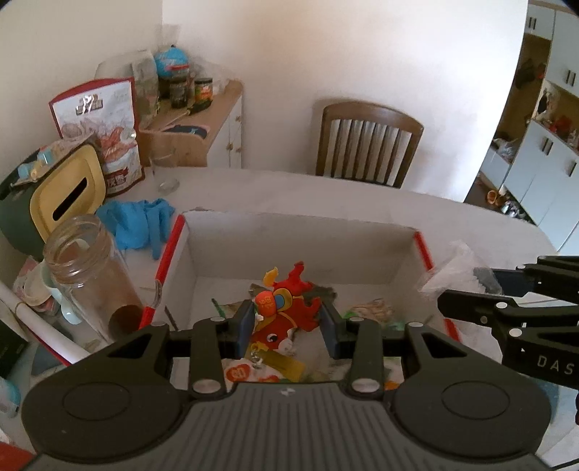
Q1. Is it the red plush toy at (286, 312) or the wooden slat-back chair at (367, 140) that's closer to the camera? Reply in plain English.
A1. The red plush toy, by the look of it.

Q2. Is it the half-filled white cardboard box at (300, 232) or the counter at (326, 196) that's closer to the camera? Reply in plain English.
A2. The half-filled white cardboard box, by the look of it.

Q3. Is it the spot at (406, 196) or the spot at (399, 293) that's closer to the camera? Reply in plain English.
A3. The spot at (399, 293), by the look of it.

